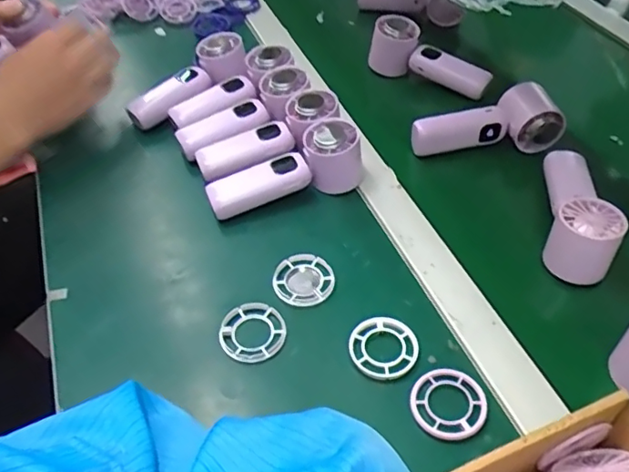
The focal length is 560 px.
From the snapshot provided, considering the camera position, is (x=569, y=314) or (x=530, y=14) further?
(x=530, y=14)

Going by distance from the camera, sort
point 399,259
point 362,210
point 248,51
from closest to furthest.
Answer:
point 399,259, point 362,210, point 248,51

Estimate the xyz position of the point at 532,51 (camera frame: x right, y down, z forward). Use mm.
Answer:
(575, -485, 1472)

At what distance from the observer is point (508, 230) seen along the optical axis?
0.657 metres

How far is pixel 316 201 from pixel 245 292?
0.133 meters

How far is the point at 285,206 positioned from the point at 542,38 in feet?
3.991

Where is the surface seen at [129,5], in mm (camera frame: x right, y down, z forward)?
(-301, -376, 924)

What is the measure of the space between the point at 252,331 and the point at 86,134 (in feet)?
1.071

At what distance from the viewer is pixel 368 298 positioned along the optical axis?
47.5 centimetres

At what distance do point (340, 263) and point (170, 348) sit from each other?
165mm

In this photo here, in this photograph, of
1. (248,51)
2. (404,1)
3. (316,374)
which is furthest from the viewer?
(404,1)

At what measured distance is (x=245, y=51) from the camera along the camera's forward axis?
68.7 cm

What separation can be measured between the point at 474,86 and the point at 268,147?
0.855ft

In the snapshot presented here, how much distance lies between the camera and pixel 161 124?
658 millimetres

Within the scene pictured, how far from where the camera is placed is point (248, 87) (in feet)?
2.128

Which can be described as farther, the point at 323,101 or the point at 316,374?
the point at 323,101

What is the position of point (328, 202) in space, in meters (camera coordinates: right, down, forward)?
(0.014, -0.033, 0.566)

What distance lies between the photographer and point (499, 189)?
2.095 ft

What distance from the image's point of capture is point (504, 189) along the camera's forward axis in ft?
2.092

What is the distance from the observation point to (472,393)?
41.0cm

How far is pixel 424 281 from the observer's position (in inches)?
19.24

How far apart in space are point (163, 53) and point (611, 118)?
2.383ft

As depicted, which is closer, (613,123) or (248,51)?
(248,51)
